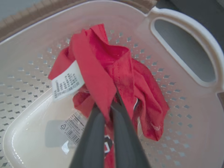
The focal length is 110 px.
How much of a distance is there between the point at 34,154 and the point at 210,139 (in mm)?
267

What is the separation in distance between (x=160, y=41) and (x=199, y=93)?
0.244 feet

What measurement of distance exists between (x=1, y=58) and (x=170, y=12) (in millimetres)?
168

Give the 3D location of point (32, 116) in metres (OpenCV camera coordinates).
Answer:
(-0.145, 0.060, 0.207)

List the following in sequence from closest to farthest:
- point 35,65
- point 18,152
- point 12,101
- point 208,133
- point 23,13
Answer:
point 23,13
point 208,133
point 35,65
point 12,101
point 18,152

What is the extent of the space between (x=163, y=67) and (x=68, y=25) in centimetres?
12.7

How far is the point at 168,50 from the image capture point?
0.417ft

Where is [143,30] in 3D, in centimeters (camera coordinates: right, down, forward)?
(3.7, -6.2, 12.8)

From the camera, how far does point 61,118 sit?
0.713ft

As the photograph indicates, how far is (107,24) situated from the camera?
140 millimetres

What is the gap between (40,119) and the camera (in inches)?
8.24

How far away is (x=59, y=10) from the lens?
0.355 feet

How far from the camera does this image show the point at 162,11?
0.10 meters

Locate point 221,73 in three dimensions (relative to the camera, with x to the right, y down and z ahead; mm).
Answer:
(99, -9, 99)

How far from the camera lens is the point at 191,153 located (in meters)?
0.13

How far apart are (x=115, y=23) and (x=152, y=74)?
0.09m

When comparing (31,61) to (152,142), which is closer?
(31,61)

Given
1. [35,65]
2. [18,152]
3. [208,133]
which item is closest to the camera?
[208,133]

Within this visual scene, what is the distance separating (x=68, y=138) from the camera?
0.21 meters

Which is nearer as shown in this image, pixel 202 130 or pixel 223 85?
pixel 223 85

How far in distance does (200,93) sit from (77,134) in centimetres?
20.9

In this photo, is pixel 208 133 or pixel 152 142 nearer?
pixel 208 133

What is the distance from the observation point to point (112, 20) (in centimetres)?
13.5
